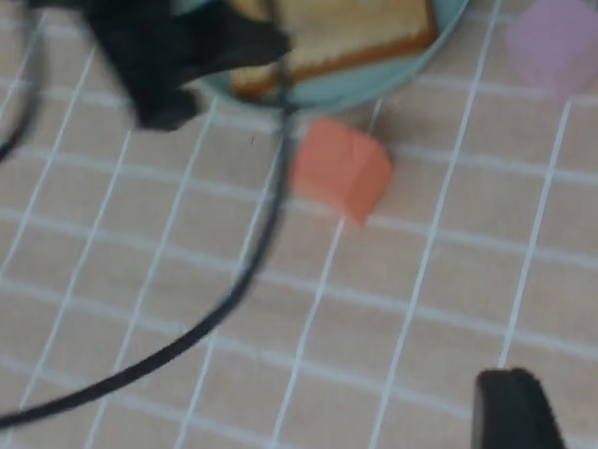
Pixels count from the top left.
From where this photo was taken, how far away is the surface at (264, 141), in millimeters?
479mm
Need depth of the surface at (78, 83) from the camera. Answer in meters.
0.540m
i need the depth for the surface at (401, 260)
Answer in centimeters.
42.6cm
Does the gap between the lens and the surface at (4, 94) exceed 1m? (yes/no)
No
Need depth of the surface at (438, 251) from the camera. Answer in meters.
0.420m
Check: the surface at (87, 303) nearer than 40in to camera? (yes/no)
Yes
